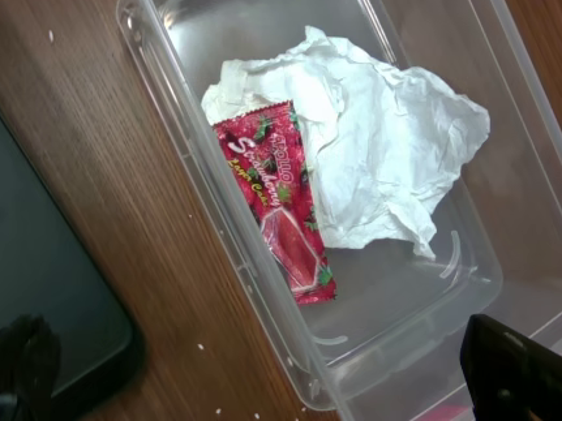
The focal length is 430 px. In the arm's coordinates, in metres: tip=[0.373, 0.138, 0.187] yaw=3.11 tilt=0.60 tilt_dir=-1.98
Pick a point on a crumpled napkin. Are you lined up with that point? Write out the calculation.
Crumpled napkin: at (377, 147)
Spot straight below the gripper: (186, 264)
Offset right in the image ≈ 0.132 m
Offset up in the image ≈ 0.083 m
Image right, in the arm's axes = (cos(yaw), sin(yaw)) = (cos(3.11), sin(3.11)) = (-1.000, 0.032)
Image up, in the arm's axes = (-sin(yaw), cos(yaw)) = (-0.032, -1.000)
Move = offset right × image right + offset up × image up = 0.132 × (-1.000, 0.032) + 0.083 × (-0.032, -1.000) = (-0.135, -0.079) m
New position = tip + move = (0.373, 0.138) + (-0.135, -0.079) = (0.238, 0.059) m
Length of the move = √((-0.135)² + (-0.079)²) = 0.156 m
Lined up (within 0.02 m)? 0.156 ≥ 0.02, so no
